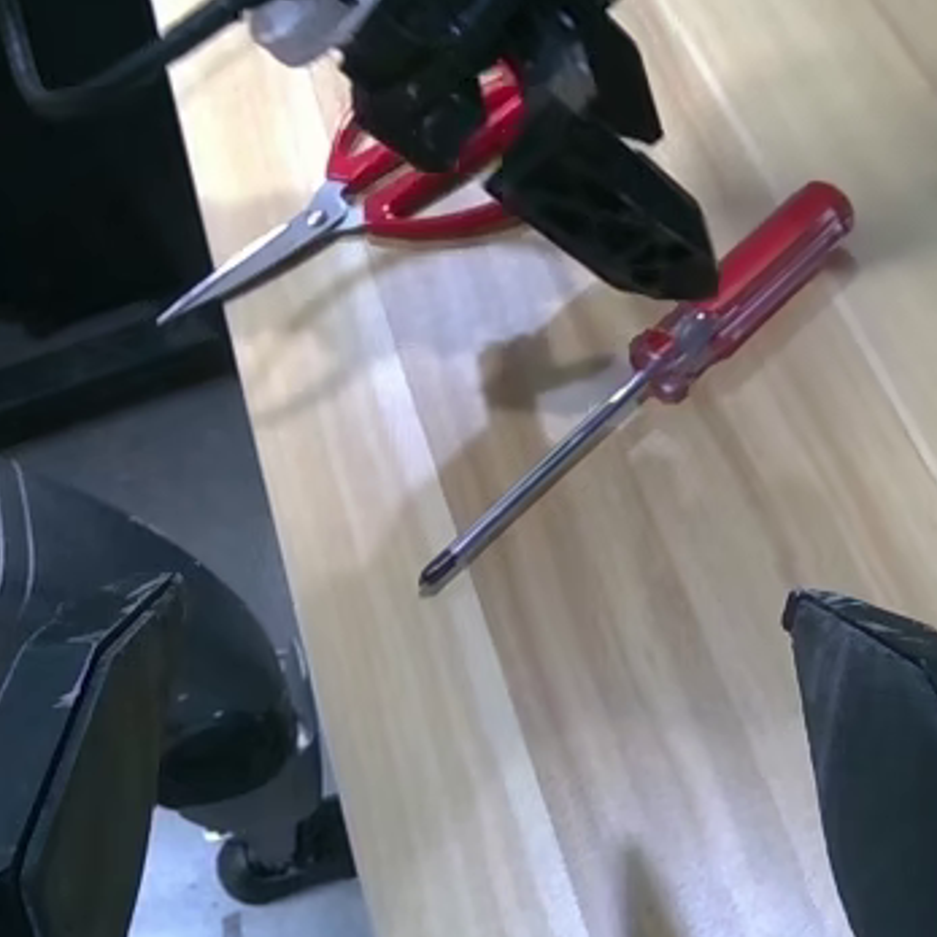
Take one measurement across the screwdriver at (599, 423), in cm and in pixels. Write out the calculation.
True size ≈ 18.2 cm
Edges: (420, 588), (846, 198)
Size in the image = sqrt((846 - 420)^2 + (588 - 198)^2) = 578 px
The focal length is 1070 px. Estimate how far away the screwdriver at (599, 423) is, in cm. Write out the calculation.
Distance = focal length * true size / size in the image = 1070 * 18.2 / 578 = 33.7 cm
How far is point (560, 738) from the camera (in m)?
0.290
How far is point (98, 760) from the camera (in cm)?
9.3
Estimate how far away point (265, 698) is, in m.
0.564
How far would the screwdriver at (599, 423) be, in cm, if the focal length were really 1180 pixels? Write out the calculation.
Distance = focal length * true size / size in the image = 1180 * 18.2 / 578 = 37.2 cm
